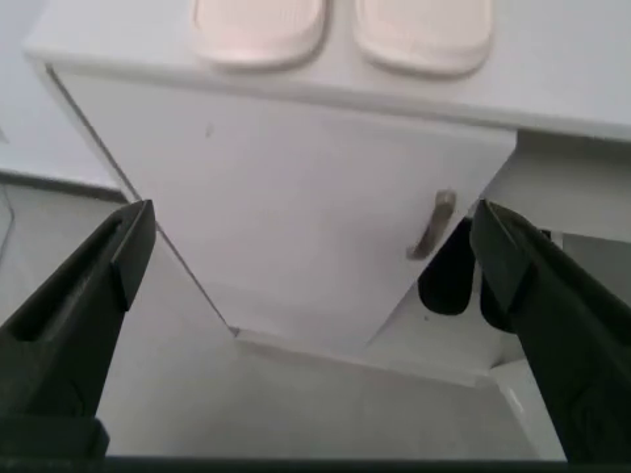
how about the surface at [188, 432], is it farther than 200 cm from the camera No
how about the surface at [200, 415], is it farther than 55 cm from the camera Yes
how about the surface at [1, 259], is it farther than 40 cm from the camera Yes
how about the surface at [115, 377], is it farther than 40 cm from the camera Yes
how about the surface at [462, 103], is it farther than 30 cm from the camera No
